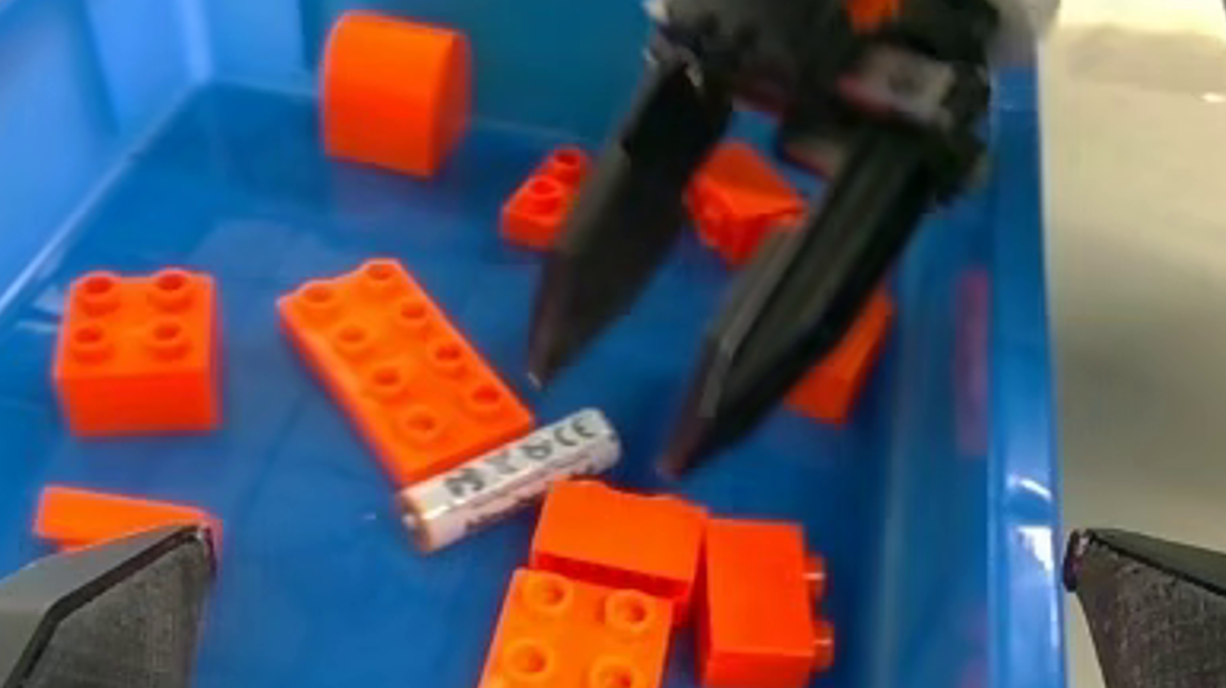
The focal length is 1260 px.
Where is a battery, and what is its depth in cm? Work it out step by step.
Pixel: (504, 482)
Endpoints: (406, 528), (613, 428)
Size in the image = √((613 − 406)² + (528 − 428)²) = 230 px
Actual size ≈ 4.5 cm
Distance = focal length × actual size / size in the image = 1260 × 4.5 / 230 = 24.7 cm
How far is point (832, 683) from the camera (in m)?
0.229
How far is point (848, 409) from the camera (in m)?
0.275
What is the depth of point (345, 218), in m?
0.319
